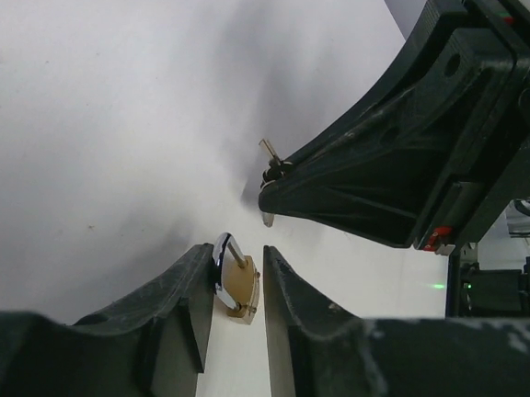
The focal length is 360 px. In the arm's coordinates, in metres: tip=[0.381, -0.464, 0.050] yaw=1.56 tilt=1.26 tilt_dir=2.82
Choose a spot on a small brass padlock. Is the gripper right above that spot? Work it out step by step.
Small brass padlock: pixel (237, 283)
Going straight down, the gripper lands at: (187, 257)
Offset right in the image ~ 0.014 m
Offset up in the image ~ -0.013 m
Image right, in the arm's axes = (cos(yaw), sin(yaw)) = (cos(1.56), sin(1.56)) = (0.011, 1.000)
Image up, in the arm's axes = (-sin(yaw), cos(yaw)) = (-1.000, 0.011)
Move = offset right * image right + offset up * image up = 0.014 * (0.011, 1.000) + (-0.013) * (-1.000, 0.011) = (0.013, 0.014) m
Goal = tip + move = (0.381, -0.464) + (0.013, 0.014) = (0.394, -0.450) m
Length of the move = sqrt(0.013**2 + 0.014**2) = 0.019 m
Lined up (within 0.02 m)? 0.019 < 0.02, so yes
